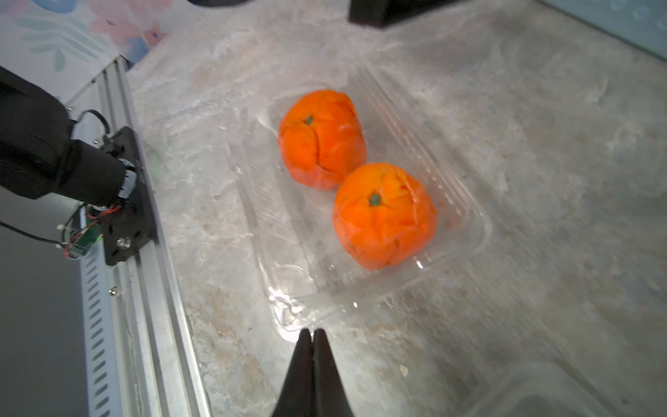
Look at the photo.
What's the as-the-crow-flies distance from the spot at <243, 255> to the oranges at <321, 139> (millimetres)? No need to be exact. Answer in a sentence. As the crow flies, the spot at <243, 255> to the oranges at <321, 139> is 138 millimetres.
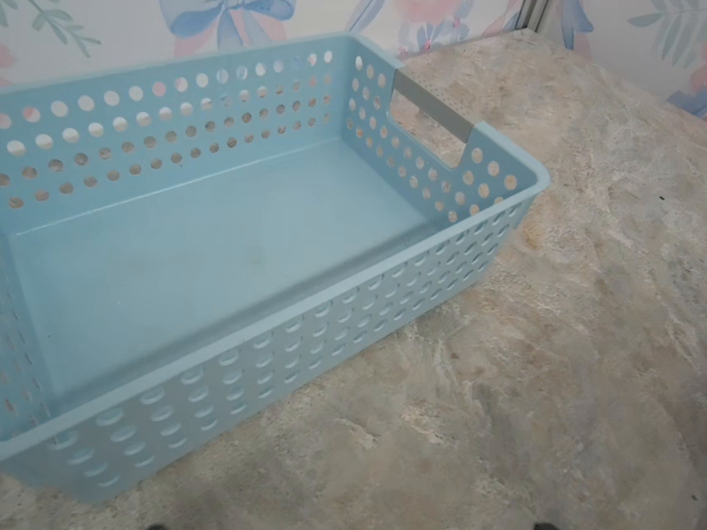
What's the as-the-crow-flies distance from the spot at <649, 325> to the light-blue perforated basket at <284, 376> (millimetres)? No need to be exact. Answer in a sentence. As the crow flies, the spot at <649, 325> to the light-blue perforated basket at <284, 376> is 271 millimetres.
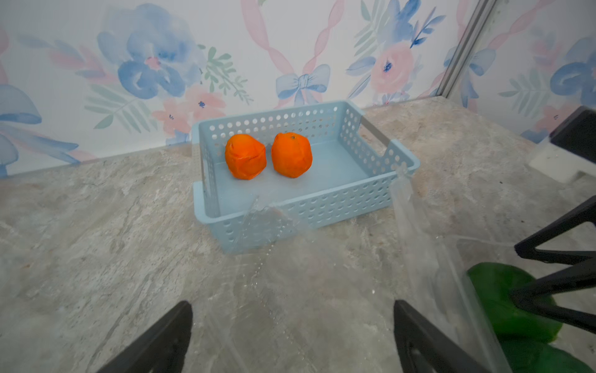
What's the as-the-crow-flies distance from the spot at <120, 186> to the spot at <113, 218> (millimetres)? No need to be exact. Answer in a sentence. As the crow flies, the spot at <120, 186> to the spot at <113, 218> is 73 millimetres.
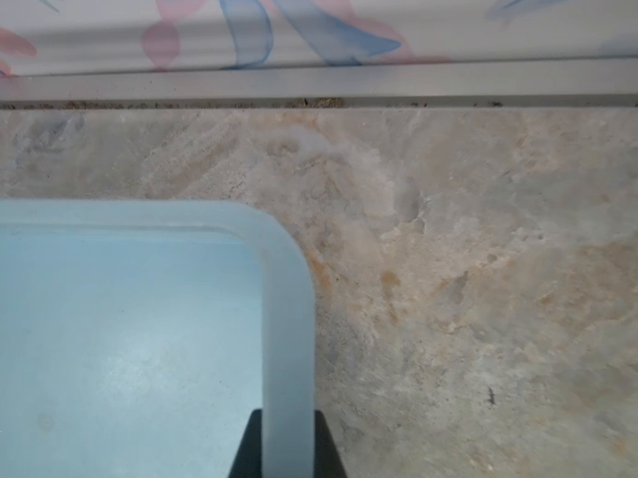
What's the as-the-crow-flies distance from the spot at <134, 43> to the spot at <452, 343> (millimetres)? No need to be exact. Answer in a sentence. As the crow flies, the spot at <134, 43> to the spot at <452, 343> is 256 millimetres.
